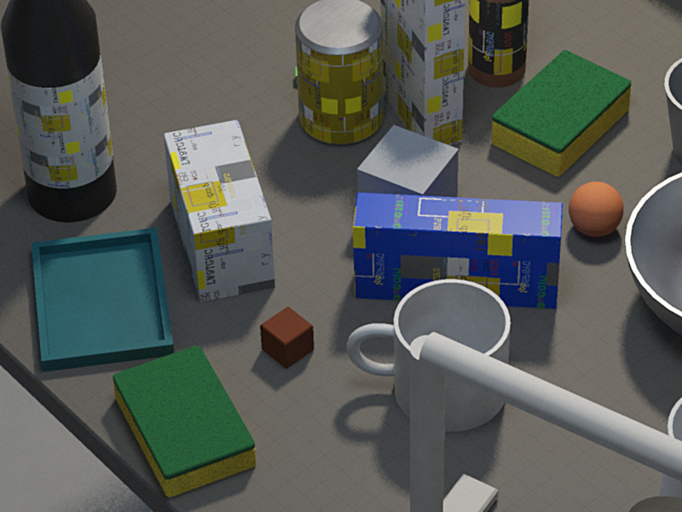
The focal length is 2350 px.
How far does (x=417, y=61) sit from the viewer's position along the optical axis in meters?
1.972

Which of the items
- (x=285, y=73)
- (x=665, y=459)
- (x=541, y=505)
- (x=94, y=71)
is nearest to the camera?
(x=665, y=459)

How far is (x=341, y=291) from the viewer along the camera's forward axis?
1916 mm

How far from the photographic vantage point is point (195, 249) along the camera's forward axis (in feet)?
6.123

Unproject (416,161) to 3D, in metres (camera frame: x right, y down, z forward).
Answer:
(0.062, -0.077, 1.933)

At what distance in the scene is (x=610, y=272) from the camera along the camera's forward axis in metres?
1.924

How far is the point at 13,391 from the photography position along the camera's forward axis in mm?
2981

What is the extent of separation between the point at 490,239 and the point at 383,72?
0.904 ft

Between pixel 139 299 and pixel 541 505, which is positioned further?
pixel 139 299

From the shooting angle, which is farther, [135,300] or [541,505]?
[135,300]

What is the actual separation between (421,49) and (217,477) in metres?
0.413

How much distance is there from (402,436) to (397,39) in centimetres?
37.6

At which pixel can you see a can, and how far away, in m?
(339,71), 1.974 m

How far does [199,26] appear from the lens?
215.5cm

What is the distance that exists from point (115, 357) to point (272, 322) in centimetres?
12.8

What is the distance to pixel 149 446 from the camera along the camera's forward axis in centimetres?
177.0

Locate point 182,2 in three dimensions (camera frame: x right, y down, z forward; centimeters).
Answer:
(-14.6, -23.5, 218.0)

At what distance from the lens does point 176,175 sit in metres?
1.903
